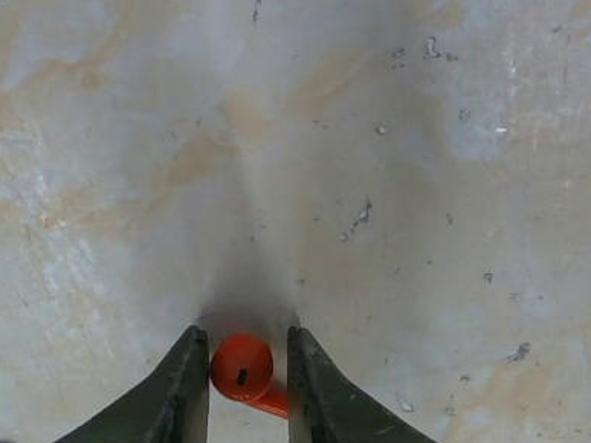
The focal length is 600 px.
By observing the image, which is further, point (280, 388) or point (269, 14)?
point (280, 388)

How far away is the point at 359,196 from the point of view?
138 millimetres

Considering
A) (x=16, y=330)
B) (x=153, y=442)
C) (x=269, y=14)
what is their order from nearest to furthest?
1. (x=153, y=442)
2. (x=269, y=14)
3. (x=16, y=330)

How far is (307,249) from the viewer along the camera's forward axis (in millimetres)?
142

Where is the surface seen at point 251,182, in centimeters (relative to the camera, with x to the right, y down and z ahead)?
(-1.0, -0.9, 13.7)

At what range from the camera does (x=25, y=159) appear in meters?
0.135

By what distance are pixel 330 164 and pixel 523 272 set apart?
0.053 m

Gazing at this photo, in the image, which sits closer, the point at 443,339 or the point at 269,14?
the point at 269,14

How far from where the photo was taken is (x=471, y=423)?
15.7 centimetres

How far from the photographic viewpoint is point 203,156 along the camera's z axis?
0.443 ft

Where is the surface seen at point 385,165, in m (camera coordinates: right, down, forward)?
(0.020, -0.012, 0.136)

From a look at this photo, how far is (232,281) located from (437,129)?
0.058 metres

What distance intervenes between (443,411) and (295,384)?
0.057 meters

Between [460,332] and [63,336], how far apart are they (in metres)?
0.101

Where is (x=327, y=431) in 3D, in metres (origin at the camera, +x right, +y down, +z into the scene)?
(0.005, 0.030, 0.084)

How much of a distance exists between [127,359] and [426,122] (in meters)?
0.094

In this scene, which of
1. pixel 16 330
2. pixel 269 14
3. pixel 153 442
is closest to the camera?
pixel 153 442

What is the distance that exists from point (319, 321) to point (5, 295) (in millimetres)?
80

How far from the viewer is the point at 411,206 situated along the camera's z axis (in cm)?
13.9

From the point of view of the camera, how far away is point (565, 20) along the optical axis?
0.418 feet

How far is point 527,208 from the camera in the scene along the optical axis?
0.457 feet

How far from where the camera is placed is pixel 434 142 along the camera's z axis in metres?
0.135
